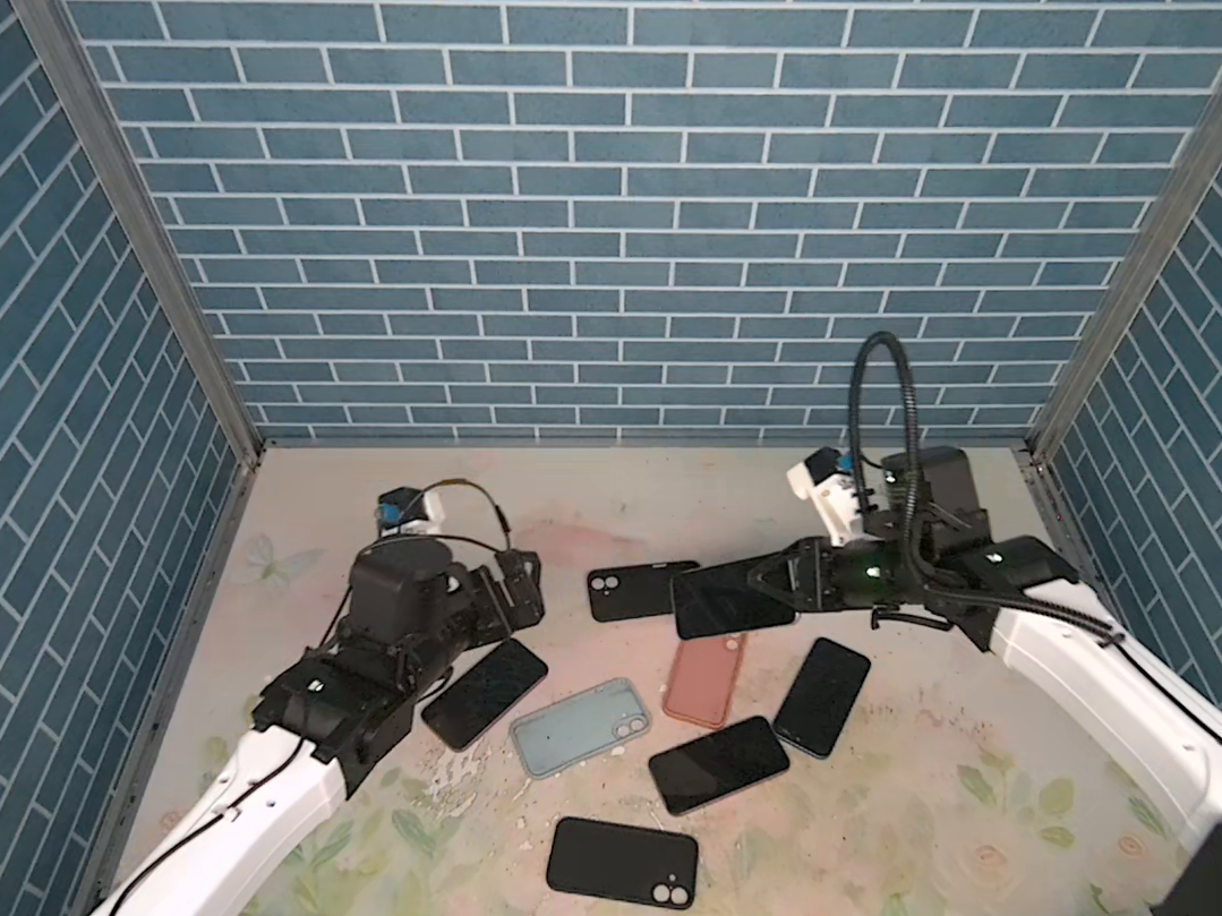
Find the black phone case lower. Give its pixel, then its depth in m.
(592, 859), 0.856 m
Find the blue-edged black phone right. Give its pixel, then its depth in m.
(814, 721), 0.940 m
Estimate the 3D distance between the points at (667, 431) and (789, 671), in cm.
42.9
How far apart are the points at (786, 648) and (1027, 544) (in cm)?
44.4
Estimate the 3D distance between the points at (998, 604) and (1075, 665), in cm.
6.0
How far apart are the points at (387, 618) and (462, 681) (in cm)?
43.8
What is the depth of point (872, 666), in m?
1.00
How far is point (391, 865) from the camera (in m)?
0.85
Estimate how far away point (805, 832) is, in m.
0.88
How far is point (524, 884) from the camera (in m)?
0.84
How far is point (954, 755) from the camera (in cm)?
94.1
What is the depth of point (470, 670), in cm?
98.8
